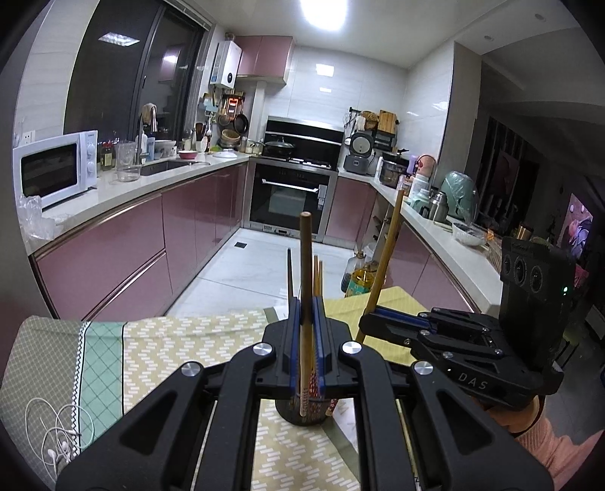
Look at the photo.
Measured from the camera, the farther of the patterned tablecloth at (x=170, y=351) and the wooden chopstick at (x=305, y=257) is the patterned tablecloth.
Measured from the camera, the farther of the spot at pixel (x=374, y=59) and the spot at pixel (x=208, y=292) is the spot at pixel (x=374, y=59).
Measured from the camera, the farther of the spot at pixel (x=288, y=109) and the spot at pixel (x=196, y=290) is the spot at pixel (x=288, y=109).
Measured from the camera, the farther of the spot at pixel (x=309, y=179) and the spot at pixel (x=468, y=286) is the spot at pixel (x=309, y=179).
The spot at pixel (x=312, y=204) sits 2.4 m from the camera.
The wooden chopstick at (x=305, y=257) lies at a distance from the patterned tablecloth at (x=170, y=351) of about 0.3 m.
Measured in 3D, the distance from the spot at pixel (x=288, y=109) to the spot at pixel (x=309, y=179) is 1.0 m.
